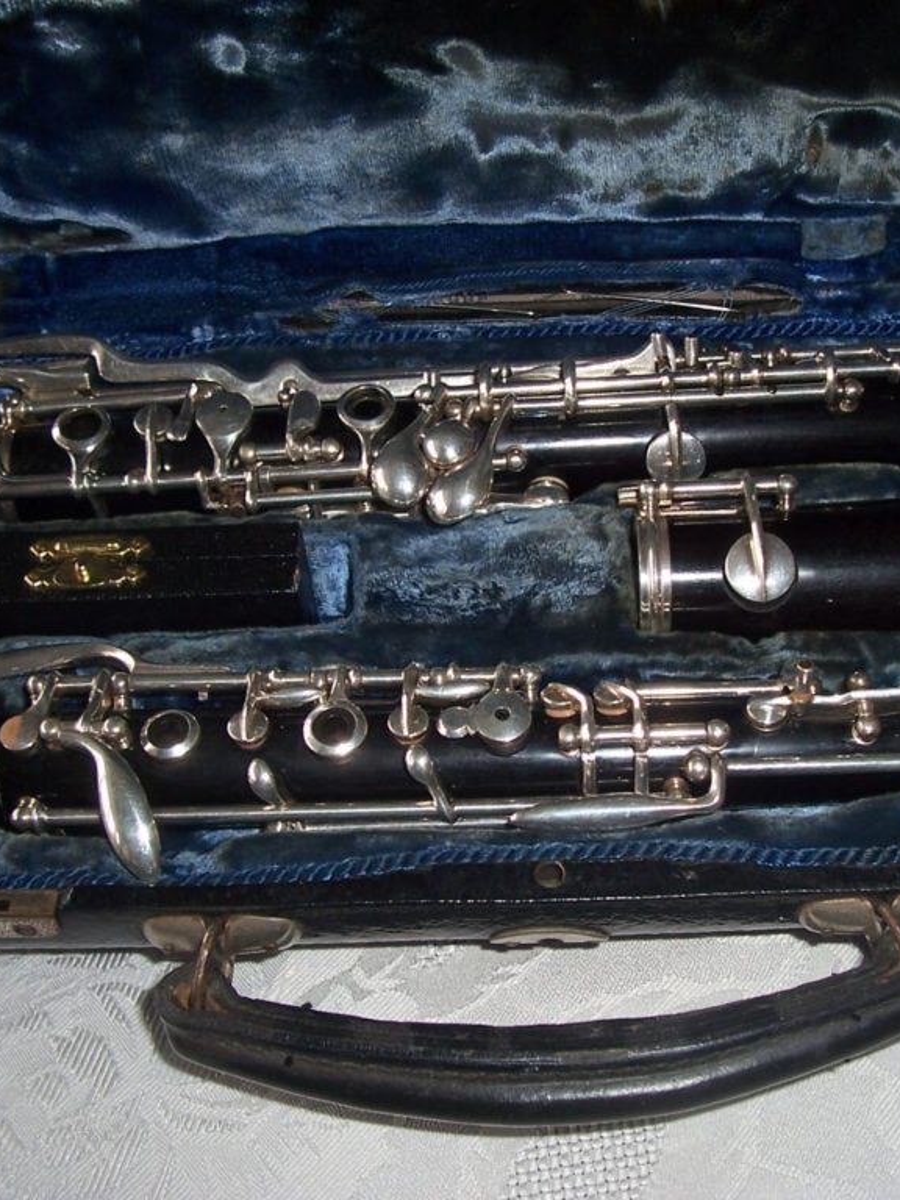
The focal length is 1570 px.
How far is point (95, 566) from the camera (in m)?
0.330
